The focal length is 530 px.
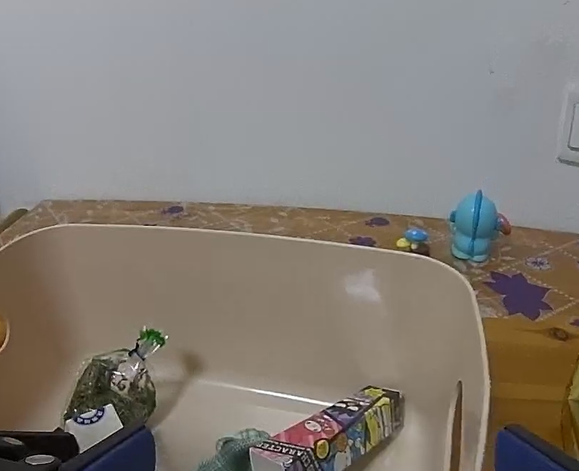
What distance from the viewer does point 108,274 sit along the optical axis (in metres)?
0.353

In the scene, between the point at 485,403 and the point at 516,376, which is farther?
the point at 516,376

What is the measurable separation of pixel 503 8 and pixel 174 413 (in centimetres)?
49.6

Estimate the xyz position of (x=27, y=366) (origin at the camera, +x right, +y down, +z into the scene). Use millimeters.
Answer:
(-189, 87, 341)

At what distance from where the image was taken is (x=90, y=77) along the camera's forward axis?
633 millimetres

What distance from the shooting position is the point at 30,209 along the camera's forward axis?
2.445 ft

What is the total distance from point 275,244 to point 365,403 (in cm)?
10.8

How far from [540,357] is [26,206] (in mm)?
713

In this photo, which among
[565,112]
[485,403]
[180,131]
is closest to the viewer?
[485,403]

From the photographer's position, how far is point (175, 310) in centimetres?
35.2

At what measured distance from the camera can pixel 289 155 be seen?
627 mm

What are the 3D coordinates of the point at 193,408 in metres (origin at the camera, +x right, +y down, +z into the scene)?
(-0.067, 0.116, 0.347)

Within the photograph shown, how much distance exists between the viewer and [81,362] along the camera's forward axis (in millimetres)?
381

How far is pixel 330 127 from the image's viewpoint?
1.971 ft

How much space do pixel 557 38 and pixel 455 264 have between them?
0.275 m

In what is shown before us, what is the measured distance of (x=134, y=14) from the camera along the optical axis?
1.925 feet

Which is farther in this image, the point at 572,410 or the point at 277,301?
the point at 277,301

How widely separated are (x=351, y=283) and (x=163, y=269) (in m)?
0.122

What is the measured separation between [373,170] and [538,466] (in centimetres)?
53.0

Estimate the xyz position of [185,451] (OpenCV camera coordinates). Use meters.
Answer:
(-0.067, 0.134, 0.314)

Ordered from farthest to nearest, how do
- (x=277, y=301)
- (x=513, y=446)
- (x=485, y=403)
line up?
(x=277, y=301) → (x=485, y=403) → (x=513, y=446)

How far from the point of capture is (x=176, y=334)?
36.0cm

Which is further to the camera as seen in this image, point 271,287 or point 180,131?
point 180,131
